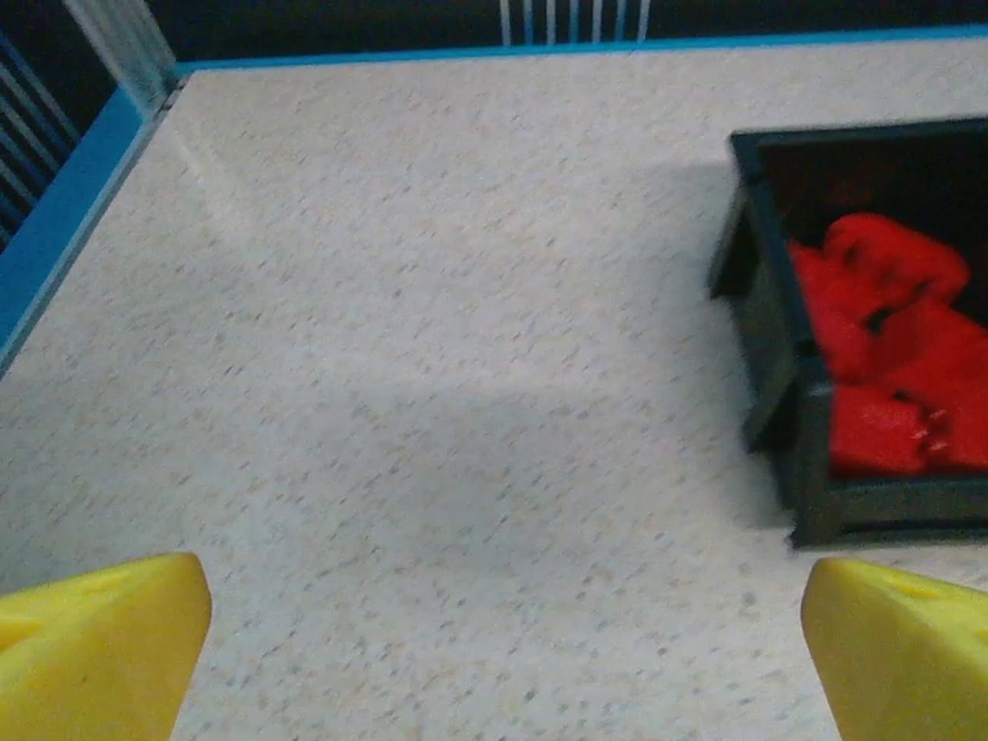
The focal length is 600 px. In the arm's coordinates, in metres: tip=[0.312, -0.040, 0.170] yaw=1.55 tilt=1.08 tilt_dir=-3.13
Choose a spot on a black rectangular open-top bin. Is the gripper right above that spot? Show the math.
Black rectangular open-top bin: pixel (914, 173)
Going straight down, the gripper lands at: (530, 704)
Gap right in the image: about 0.185 m
Gap up in the image: about 0.211 m
Image right, in the arm's axes = (cos(yaw), sin(yaw)) = (cos(1.55), sin(1.55)) = (0.021, 1.000)
Image up, in the arm's axes = (-sin(yaw), cos(yaw)) = (-1.000, 0.021)
Move = gap right * image right + gap up * image up = 0.185 * (0.021, 1.000) + 0.211 * (-1.000, 0.021) = (-0.207, 0.189) m
Target = tip + move = (0.312, -0.040) + (-0.207, 0.189) = (0.105, 0.149) m
Length of the move = sqrt((-0.207)^2 + 0.189^2) = 0.280 m
Lined up (within 0.02 m)? 0.280 >= 0.02, so no
